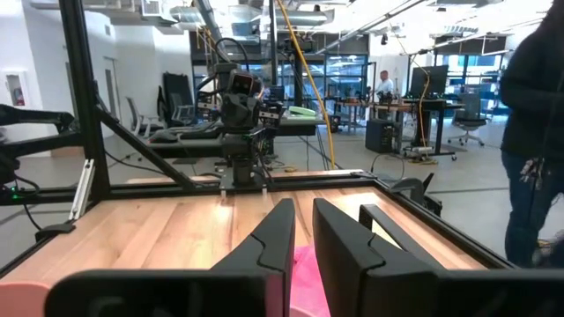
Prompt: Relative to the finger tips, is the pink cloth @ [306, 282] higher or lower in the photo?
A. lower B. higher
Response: A. lower

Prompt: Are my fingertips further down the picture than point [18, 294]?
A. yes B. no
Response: B. no

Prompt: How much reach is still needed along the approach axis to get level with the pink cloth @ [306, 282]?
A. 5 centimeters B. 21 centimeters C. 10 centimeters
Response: B. 21 centimeters

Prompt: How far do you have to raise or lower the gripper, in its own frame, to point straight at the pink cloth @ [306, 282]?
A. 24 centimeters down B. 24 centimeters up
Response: A. 24 centimeters down

